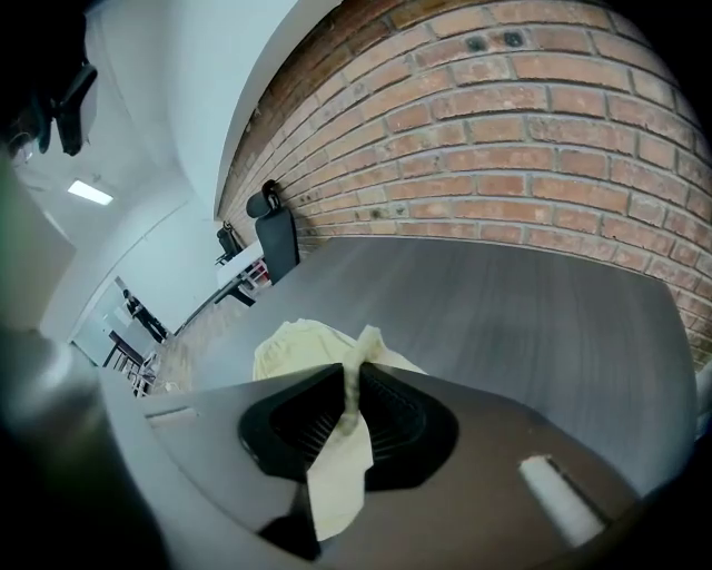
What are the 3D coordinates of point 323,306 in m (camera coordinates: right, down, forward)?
(-0.080, 0.067, 0.426)

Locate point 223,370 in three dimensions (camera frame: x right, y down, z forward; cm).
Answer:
(-36.6, 25.0, 36.6)

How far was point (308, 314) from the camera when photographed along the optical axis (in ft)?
1.386

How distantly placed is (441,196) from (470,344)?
348 millimetres

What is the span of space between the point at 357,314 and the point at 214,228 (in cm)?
409.6

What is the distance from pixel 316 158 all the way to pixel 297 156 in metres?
0.114

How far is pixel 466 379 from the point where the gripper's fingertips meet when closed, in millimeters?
199

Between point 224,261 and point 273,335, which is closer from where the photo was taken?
point 273,335

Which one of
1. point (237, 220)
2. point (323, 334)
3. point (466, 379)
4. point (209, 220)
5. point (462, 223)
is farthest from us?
point (209, 220)

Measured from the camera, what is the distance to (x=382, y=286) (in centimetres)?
39.8

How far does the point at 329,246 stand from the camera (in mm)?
713

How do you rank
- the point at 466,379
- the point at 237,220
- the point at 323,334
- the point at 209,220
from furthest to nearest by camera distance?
the point at 209,220 → the point at 237,220 → the point at 323,334 → the point at 466,379

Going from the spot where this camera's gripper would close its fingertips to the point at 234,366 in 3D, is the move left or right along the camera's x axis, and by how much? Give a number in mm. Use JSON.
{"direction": "left", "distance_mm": 313}

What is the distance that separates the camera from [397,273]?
41.2 centimetres

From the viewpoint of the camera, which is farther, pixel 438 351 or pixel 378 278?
pixel 378 278

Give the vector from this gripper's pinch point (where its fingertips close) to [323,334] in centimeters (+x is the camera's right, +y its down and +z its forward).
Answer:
(-5.9, 6.1, 23.7)

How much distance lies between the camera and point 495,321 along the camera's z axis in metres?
0.225

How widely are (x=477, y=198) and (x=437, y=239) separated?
161mm

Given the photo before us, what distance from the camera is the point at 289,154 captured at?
0.580 metres

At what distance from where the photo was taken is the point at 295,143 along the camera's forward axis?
1.708 feet

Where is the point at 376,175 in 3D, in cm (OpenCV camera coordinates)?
(6.6, -30.9, 44.1)

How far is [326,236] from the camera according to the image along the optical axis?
32.69 inches

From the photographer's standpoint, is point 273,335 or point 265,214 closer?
point 273,335

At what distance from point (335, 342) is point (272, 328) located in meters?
0.221

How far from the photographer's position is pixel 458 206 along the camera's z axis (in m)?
0.356

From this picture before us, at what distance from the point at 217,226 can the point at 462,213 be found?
4.224 meters

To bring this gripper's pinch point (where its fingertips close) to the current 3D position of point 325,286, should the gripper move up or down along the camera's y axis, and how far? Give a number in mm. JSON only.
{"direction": "up", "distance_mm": 36}
